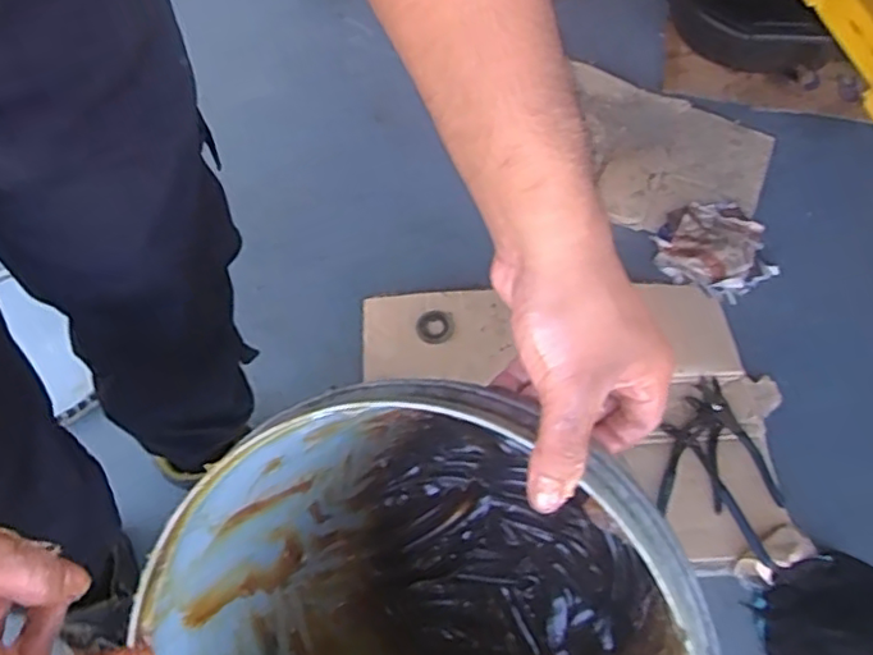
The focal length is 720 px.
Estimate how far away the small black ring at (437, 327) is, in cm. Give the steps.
Endpoints: (415, 328), (454, 328)
Physical span ≈ 5.9 cm
Span in the image = 454 − 415 = 39 px
Depth = focal length × physical span ÷ span in the image = 720 × 5.9 ÷ 39 = 108.9 cm
